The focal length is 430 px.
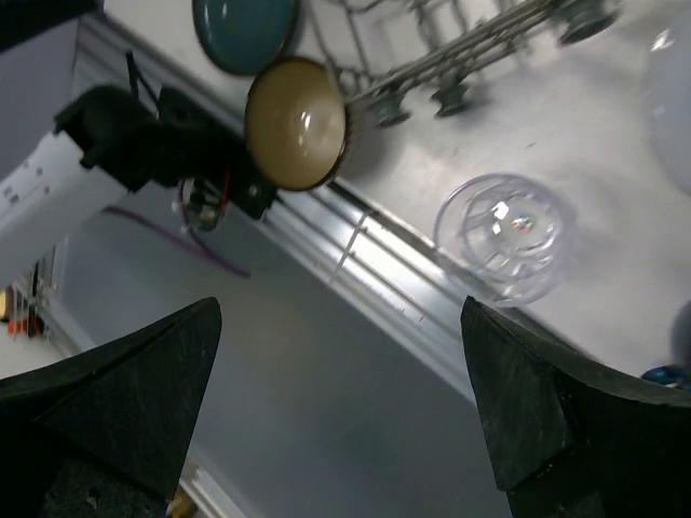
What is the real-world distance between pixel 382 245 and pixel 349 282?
5.6 cm

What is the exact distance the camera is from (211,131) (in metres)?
0.455

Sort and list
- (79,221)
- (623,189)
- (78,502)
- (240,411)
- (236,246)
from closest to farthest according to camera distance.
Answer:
1. (78,502)
2. (623,189)
3. (79,221)
4. (236,246)
5. (240,411)

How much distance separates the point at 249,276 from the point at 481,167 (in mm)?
295

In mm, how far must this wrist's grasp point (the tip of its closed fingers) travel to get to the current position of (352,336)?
302

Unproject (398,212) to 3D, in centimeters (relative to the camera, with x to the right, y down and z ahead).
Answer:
(4.1, -4.1, 39.0)

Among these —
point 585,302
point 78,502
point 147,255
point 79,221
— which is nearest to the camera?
point 78,502

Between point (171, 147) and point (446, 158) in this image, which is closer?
point (446, 158)

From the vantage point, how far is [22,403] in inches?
2.46

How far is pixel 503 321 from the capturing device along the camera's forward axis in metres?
0.118

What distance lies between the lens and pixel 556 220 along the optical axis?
320mm

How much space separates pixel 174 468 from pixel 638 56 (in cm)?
34.3

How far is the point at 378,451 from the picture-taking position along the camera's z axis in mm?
457

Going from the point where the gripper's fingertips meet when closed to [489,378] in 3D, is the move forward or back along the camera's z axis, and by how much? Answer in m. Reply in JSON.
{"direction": "back", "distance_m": 0.032}

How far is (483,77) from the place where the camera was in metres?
0.328

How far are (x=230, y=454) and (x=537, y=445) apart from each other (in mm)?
607

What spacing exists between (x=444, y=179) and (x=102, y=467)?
32.5 centimetres

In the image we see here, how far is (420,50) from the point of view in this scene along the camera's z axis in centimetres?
34.8

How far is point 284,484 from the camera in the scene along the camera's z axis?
21.66 inches

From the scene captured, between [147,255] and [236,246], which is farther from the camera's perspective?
[147,255]

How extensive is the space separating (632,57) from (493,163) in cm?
11.0

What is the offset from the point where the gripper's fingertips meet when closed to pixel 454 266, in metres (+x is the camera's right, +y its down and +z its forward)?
(0.093, -0.010, 0.224)

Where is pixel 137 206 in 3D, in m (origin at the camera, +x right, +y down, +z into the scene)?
(-0.306, -0.070, 0.594)

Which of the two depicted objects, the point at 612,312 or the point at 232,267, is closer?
the point at 612,312

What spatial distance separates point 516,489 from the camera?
0.099 m

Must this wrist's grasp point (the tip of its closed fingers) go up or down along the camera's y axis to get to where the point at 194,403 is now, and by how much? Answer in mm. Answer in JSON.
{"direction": "down", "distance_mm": 26}

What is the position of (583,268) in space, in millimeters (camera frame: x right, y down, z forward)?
(174, 9, 320)
